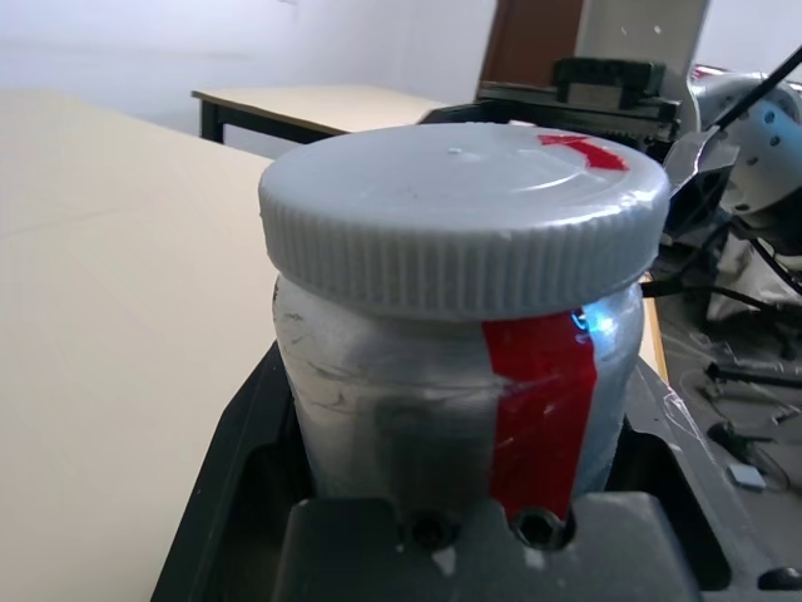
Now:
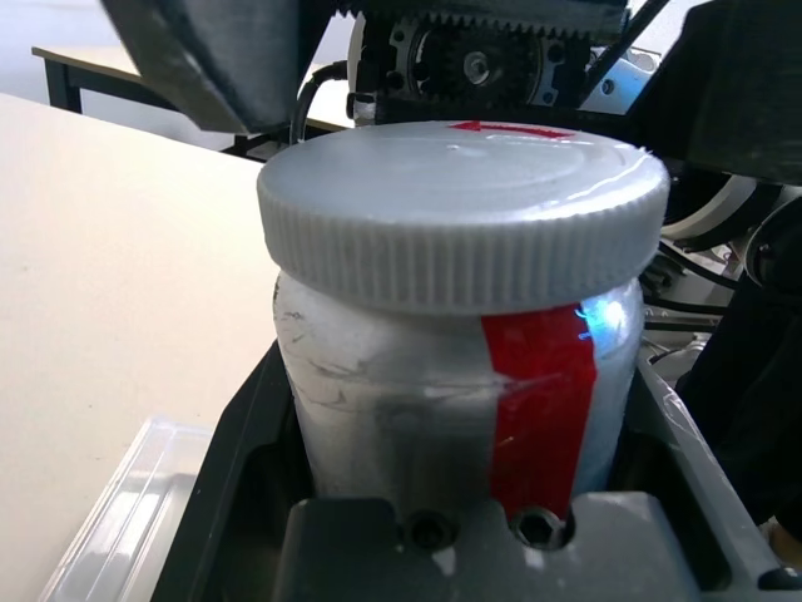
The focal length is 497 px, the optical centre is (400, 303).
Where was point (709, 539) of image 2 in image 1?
on the gripper
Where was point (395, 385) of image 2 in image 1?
moved
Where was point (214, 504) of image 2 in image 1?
on the gripper
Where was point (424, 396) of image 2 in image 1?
moved
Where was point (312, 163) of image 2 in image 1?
on the gripper
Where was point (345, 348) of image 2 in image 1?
moved
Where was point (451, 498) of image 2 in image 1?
on the gripper
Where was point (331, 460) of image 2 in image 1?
on the gripper
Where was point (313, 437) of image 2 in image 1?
on the gripper
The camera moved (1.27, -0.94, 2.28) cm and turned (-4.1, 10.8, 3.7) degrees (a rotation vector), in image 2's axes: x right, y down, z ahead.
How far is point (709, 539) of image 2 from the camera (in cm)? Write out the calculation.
Same point in image 1: it moves with the camera, so can't triangulate
Estimated depth ≈ 6.5 cm
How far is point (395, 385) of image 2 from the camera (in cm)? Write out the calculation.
Same point in image 1: it moved, so can't triangulate
Estimated depth ≈ 6.6 cm
